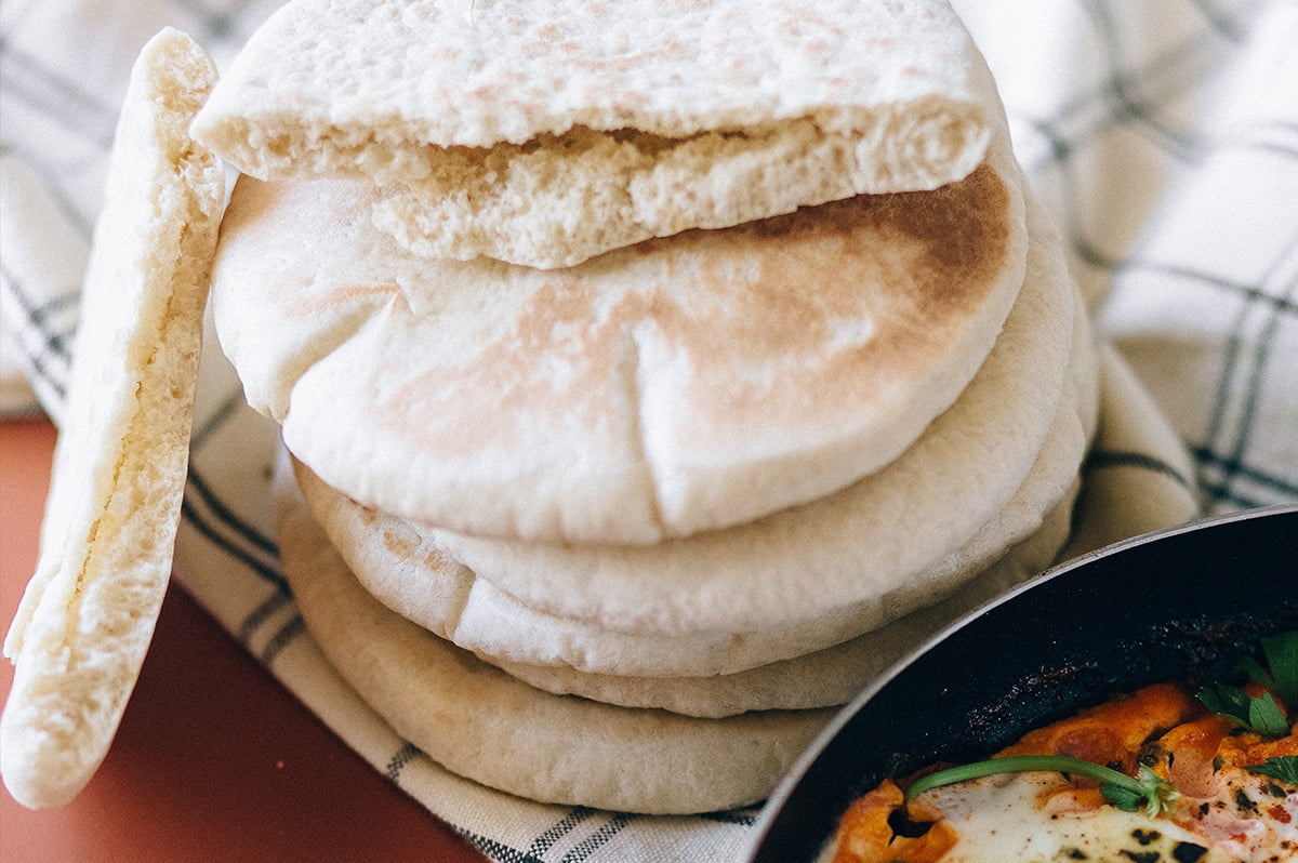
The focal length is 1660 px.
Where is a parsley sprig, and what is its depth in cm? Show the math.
Position in the image: (1106, 777)
Opposite edges: (919, 779), (1179, 794)
Span in pixels = sqrt((1179 - 919)^2 + (794 - 779)^2) = 260 px
Real span ≈ 4.8 cm
Depth = focal length * real span / span in pixels = 1660 * 4.8 / 260 = 30.6 cm
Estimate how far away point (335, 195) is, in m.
0.340
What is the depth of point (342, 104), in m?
0.303
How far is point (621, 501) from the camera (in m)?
0.283
